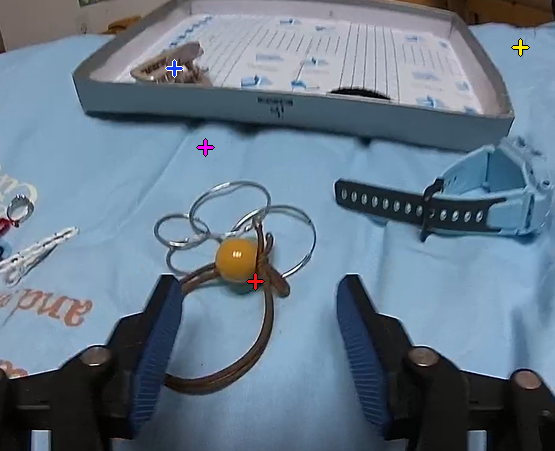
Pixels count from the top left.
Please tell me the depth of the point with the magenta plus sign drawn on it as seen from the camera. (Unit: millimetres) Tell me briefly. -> Roughly 255 millimetres.
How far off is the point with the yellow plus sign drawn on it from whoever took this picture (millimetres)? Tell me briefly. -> Roughly 310 millimetres.
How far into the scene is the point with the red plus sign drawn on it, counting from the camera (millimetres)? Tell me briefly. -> 154 millimetres from the camera.
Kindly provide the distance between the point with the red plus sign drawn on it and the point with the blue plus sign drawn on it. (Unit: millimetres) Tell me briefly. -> About 207 millimetres apart.
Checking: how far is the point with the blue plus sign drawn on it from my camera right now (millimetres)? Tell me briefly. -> Roughly 276 millimetres.
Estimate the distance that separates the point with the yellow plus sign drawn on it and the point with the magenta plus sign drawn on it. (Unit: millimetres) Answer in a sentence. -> My estimate is 348 millimetres.
